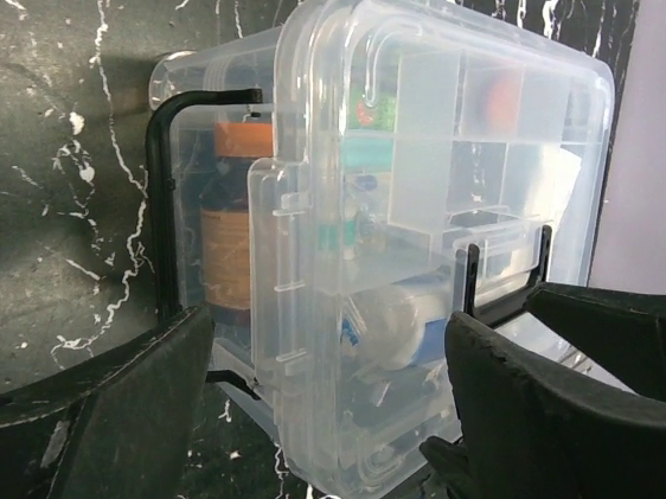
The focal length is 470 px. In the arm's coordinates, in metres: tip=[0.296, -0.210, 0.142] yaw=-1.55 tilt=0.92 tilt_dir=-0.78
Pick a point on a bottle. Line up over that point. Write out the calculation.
Bottle: at (243, 142)
Spot straight below the gripper: (325, 318)
Gap right in the picture ≈ 0.028 m (measured parallel to the ground, though from here the point appears left of the landing spot)
Gap up in the picture ≈ 0.051 m
Picture right, in the arm's axes = (cos(yaw), sin(yaw)) = (cos(-1.55), sin(-1.55)) = (0.021, -1.000)
Picture up, in the arm's axes = (-sin(yaw), cos(yaw)) = (1.000, 0.021)
Move = gap right · picture right + gap up · picture up = 0.028 · (0.021, -1.000) + 0.051 · (1.000, 0.021) = (0.052, -0.027) m
Goal = tip + move = (0.296, -0.210) + (0.052, -0.027) = (0.348, -0.237) m
Distance to move = √(0.052² + (-0.027)²) = 0.059 m
Lined up to begin with (within 0.02 m)? 0.059 ≥ 0.02, so no
